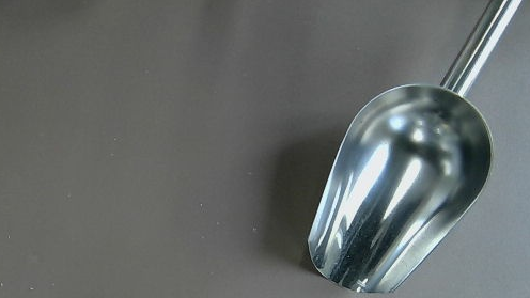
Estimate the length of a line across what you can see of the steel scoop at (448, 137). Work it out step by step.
True size ≈ 8.8 cm
Opposite edges: (372, 100), (491, 159)
Size in pixels = √((491 − 372)² + (159 − 100)²) = 133 px
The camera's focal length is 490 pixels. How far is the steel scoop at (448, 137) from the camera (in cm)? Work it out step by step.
Distance = focal length × true size ÷ size in pixels = 490 × 8.8 ÷ 133 = 32.4 cm
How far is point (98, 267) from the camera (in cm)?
36.3
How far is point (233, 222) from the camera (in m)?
0.367
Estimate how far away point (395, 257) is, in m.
0.339
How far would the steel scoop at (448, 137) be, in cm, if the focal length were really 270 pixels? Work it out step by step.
Distance = focal length × true size ÷ size in pixels = 270 × 8.8 ÷ 133 = 17.9 cm
